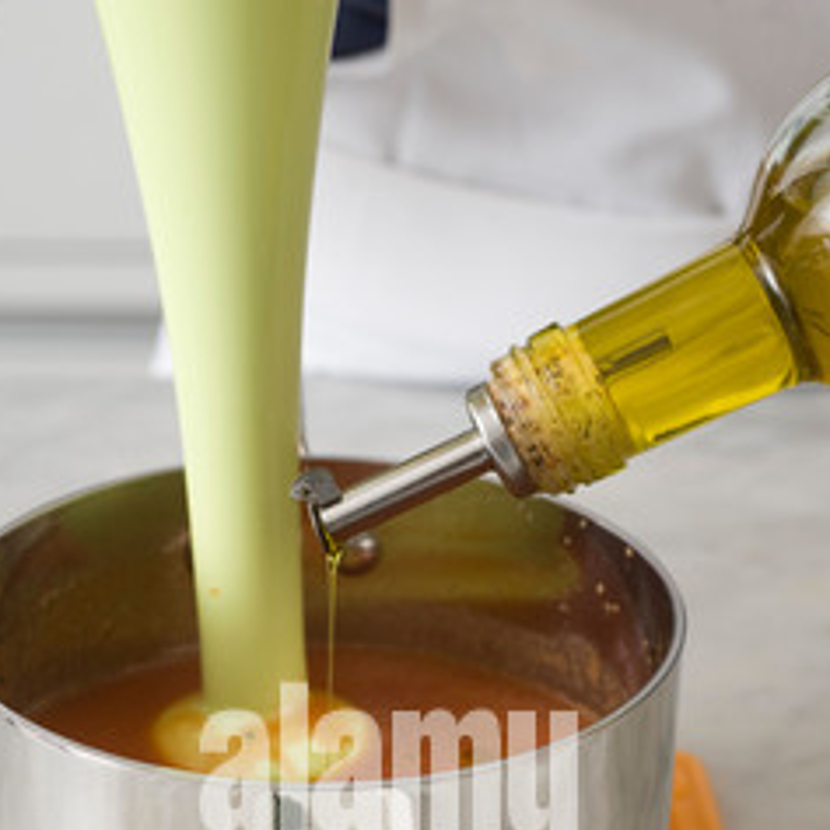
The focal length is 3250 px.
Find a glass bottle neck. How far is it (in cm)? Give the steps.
Position in the image: (646, 369)
Edges: (513, 436), (779, 302)
Apparent size = sqrt((779 - 513)^2 + (436 - 302)^2) = 298 px
Real size ≈ 6.5 cm
Depth = focal length * real size / apparent size = 3250 * 6.5 / 298 = 70.9 cm
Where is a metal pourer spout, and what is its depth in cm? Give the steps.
Position in the image: (415, 478)
Edges: (313, 516), (509, 443)
Apparent size = sqrt((509 - 313)^2 + (516 - 443)^2) = 209 px
Real size ≈ 4.7 cm
Depth = focal length * real size / apparent size = 3250 * 4.7 / 209 = 73.1 cm
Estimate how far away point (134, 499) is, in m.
0.828
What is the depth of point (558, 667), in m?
0.859
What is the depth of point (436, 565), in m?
0.861
